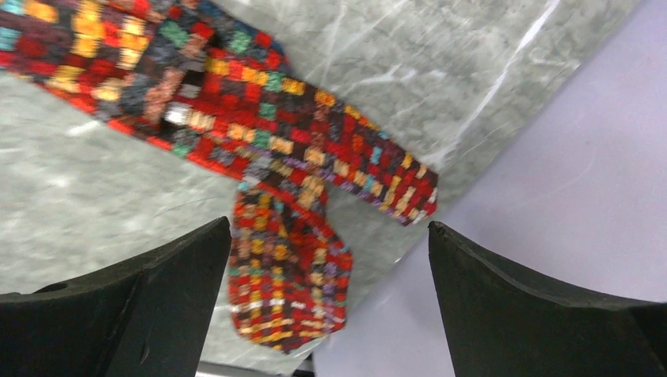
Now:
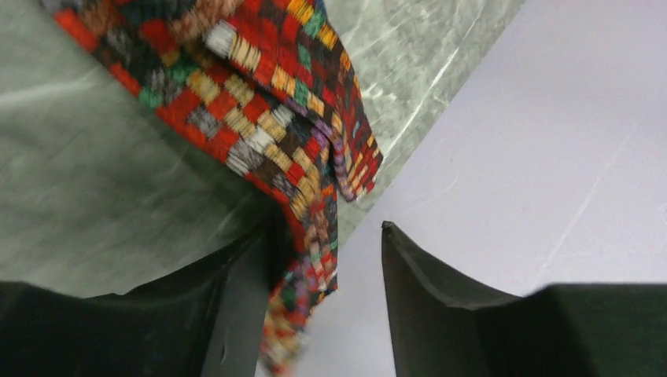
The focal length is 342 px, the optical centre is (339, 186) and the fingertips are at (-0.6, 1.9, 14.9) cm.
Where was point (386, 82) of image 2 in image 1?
[418, 60]
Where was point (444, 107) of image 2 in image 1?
[567, 70]
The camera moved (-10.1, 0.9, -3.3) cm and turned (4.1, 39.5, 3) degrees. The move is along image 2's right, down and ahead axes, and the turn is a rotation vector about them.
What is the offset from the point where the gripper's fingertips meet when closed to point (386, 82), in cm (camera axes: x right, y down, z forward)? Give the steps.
In image 1: (418, 60)
Lens distortion: small
Without the rotation = (418, 60) rotated by (-4.1, -39.5, -3) degrees = (163, 80)
Disparity in x = 163 - 386 = -223 px
Pixels from centre = 163 - 339 = -176 px
Depth = (focal length · move right - pixels from centre · move ahead) / disparity = (342 · (-10.1) - (-176) · (-3.3)) / (-223) = (-3454.2 - 580.8) / (-223) = -4035 / (-223) = 18.1 cm
Right of the camera = (x - centre x) · depth / focal length = (386 - 339) · 18.1 / 342 = 2.5 cm
Down from the camera = (y - centre y) · depth / focal length = (82 - 186) · 18.1 / 342 = -5.5 cm
From the fingertips = (right, down, depth) - fingertips = (2.5, -5.5, 18.1) - (-0.6, 1.9, 14.9) = (3.1, -7.4, 3.2) cm
Between the fingers? no
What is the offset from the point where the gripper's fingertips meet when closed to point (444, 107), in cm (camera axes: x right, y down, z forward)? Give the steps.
In image 1: (567, 70)
Lens distortion: small
Without the rotation = (567, 70) rotated by (-4.1, -39.5, -3) degrees = (298, 109)
Disparity in x = 298 - 444 = -146 px
Pixels from centre = 298 - 339 = -41 px
Depth = (focal length · move right - pixels from centre · move ahead) / disparity = (342 · (-10.1) - (-41) · (-3.3)) / (-146) = (-3454.2 - 135.3) / (-146) = -3589.5 / (-146) = 24.6 cm
Right of the camera = (x - centre x) · depth / focal length = (444 - 339) · 24.6 / 342 = 7.6 cm
Down from the camera = (y - centre y) · depth / focal length = (107 - 186) · 24.6 / 342 = -5.7 cm
From the fingertips = (right, down, depth) - fingertips = (7.6, -5.7, 24.6) - (-0.6, 1.9, 14.9) = (8.2, -7.6, 9.7) cm
Between the fingers? no
